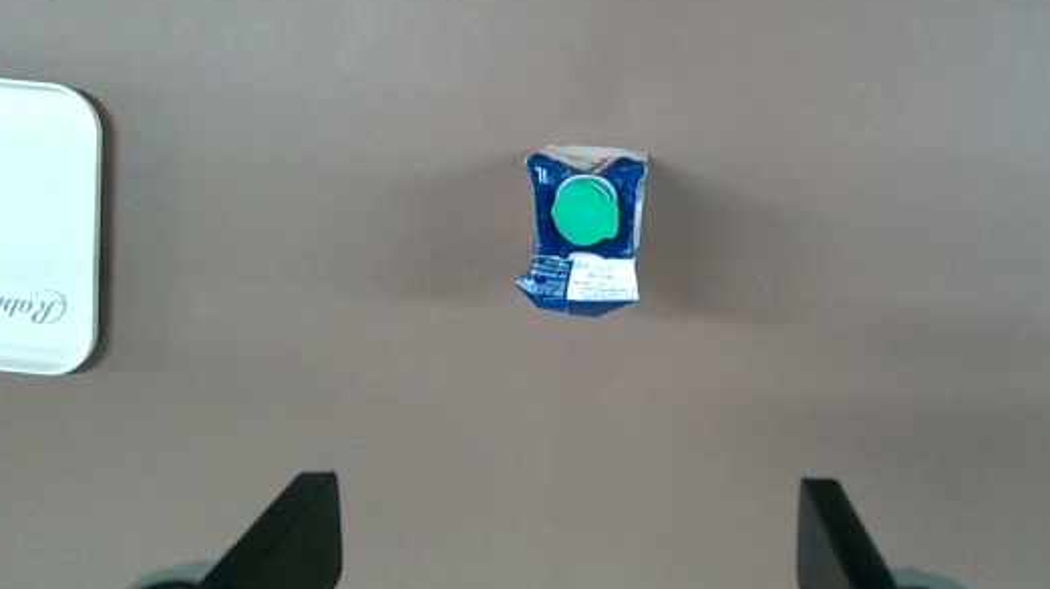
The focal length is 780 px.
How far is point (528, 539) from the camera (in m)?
0.61
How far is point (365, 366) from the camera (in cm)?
59.6
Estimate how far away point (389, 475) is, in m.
0.60
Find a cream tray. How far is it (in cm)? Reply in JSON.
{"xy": [29, 222], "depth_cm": 57.8}
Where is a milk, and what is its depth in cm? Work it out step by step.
Location: (578, 230)
Edges: (535, 227), (637, 234)
Size in pixels = √((637 − 535)² + (234 − 227)²) = 102 px
Physical size ≈ 5.1 cm
Distance from the camera = focal length × physical size ÷ size in pixels = 780 × 5.1 ÷ 102 = 39.0 cm
